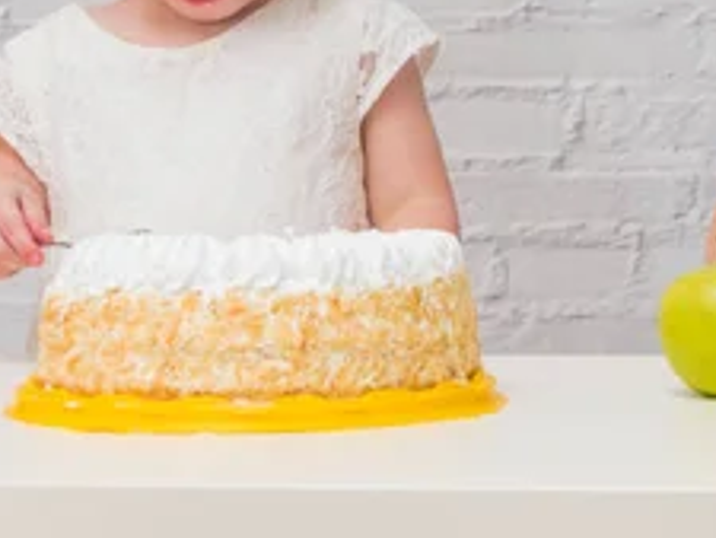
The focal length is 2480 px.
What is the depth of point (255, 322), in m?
1.504
